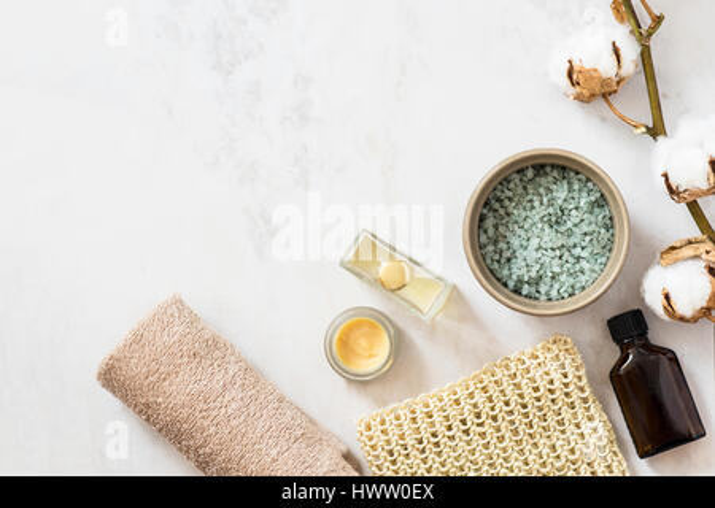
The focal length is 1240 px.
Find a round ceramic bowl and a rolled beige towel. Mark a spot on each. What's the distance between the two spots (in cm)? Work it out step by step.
Round ceramic bowl: pixel (617, 229), depth ≈ 80.2 cm
Rolled beige towel: pixel (215, 402), depth ≈ 84.8 cm
Difference in the image plane ≈ 29.0 cm
Depth difference = 84.8 - 80.2 = 4.6 cm
Distance = sqrt(difference in the image plane^2 + depth difference^2) = sqrt(29.0^2 + 4.6^2) = 29.4 cm
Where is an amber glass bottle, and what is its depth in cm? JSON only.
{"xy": [652, 389], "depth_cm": 83.3}
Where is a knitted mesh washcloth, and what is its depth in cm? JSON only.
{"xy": [501, 421], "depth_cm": 84.3}
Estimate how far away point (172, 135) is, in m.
0.880
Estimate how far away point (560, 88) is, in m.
0.853
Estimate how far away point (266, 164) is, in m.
0.873
